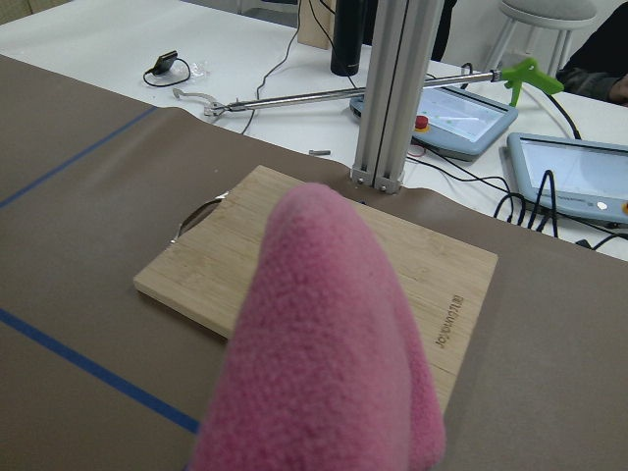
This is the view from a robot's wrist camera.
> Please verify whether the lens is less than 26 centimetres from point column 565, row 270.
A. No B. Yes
A.
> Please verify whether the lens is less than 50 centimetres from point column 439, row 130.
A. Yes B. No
B.
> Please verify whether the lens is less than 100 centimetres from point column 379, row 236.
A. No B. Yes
B.
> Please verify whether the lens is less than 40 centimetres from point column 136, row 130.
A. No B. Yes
A.
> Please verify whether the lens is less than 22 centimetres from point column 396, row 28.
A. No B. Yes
A.
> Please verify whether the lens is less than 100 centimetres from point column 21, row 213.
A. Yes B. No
A.
